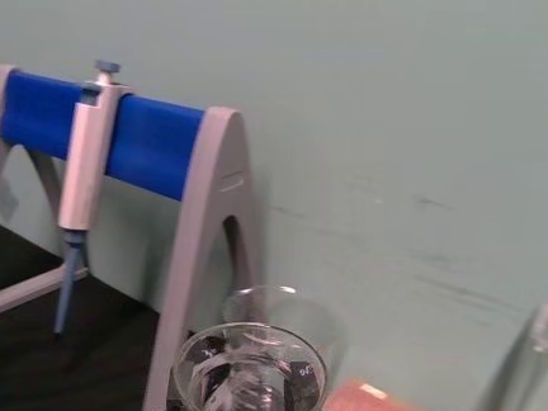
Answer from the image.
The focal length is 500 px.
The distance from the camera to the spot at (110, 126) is three hundred ninety millimetres.
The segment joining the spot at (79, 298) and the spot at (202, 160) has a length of three hundred thirty-five millimetres.
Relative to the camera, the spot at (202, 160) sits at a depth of three hundred forty-eight millimetres.
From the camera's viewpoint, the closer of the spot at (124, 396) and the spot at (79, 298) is the spot at (124, 396).
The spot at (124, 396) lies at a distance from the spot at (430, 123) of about three hundred fifty millimetres.
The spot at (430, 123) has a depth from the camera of three hundred sixty-six millimetres.
